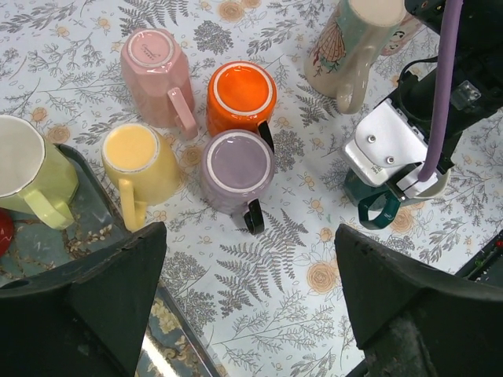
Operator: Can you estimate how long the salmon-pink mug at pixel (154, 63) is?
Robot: Lengthwise, the salmon-pink mug at pixel (154, 63) comes in at around 12.2 cm.
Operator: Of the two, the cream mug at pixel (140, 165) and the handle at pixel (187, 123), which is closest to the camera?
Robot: Comparing how far the cream mug at pixel (140, 165) and the handle at pixel (187, 123) are from the camera, the nearer is the cream mug.
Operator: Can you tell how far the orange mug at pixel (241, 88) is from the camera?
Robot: The orange mug at pixel (241, 88) is at a depth of 36.3 cm.
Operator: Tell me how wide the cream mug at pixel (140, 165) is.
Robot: To grasp the cream mug at pixel (140, 165), the gripper must open about 7.1 cm.
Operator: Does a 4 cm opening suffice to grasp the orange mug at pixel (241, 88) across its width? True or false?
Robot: False
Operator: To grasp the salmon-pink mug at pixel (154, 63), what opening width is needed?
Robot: A grasp on the salmon-pink mug at pixel (154, 63) requires a jaw opening of about 6.9 cm.
